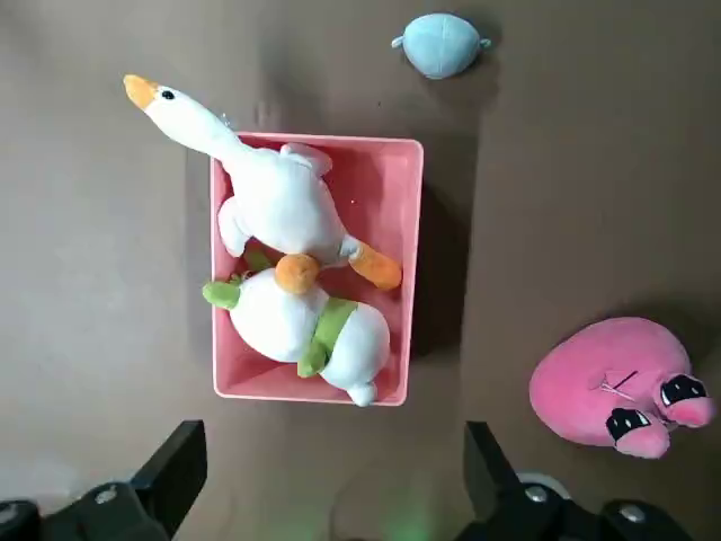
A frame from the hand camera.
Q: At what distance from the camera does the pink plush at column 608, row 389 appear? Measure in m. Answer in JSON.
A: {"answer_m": 0.498}
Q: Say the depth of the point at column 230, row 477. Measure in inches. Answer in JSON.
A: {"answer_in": 26.6}
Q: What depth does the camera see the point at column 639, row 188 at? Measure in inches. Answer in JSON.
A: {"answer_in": 23.0}
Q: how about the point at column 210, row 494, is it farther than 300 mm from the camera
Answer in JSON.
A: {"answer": true}
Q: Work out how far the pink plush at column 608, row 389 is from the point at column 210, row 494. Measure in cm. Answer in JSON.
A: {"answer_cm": 59.4}
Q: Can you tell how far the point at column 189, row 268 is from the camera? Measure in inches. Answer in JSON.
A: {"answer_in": 24.4}
